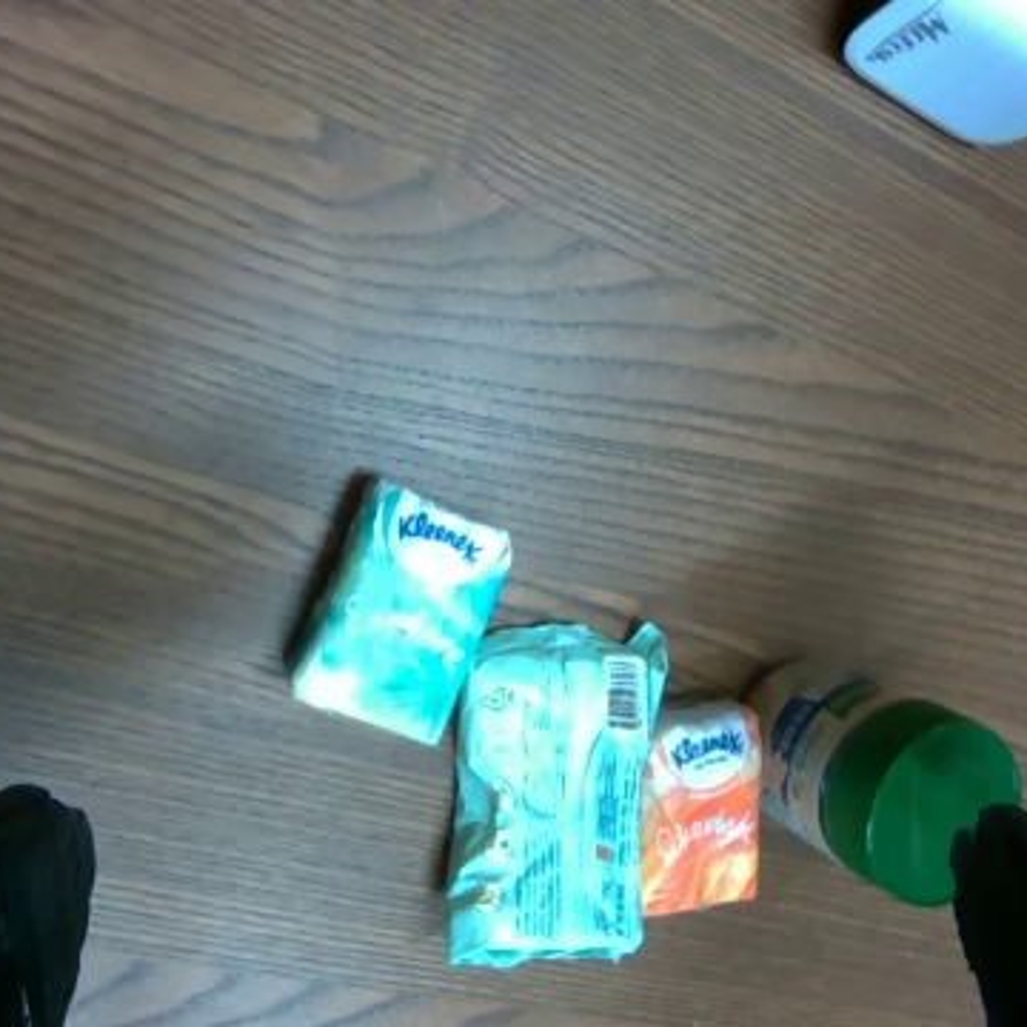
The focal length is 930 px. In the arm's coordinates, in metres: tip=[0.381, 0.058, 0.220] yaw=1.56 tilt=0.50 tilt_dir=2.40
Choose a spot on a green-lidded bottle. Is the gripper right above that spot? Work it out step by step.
Green-lidded bottle: at (888, 771)
Where the gripper would land: (276, 552)
Error right in the picture ~ 0.185 m
Error up in the picture ~ -0.067 m
Picture right, in the arm's axes = (cos(yaw), sin(yaw)) = (cos(1.56), sin(1.56)) = (0.011, 1.000)
Picture up, in the arm's axes = (-sin(yaw), cos(yaw)) = (-1.000, 0.011)
Move = error right * picture right + error up * picture up = 0.185 * (0.011, 1.000) + (-0.067) * (-1.000, 0.011) = (0.069, 0.184) m
Target = tip + move = (0.381, 0.058) + (0.069, 0.184) = (0.450, 0.242) m
Length of the move = sqrt(0.069**2 + 0.184**2) = 0.197 m
Lined up (within 0.02 m)? 0.197 >= 0.02, so no
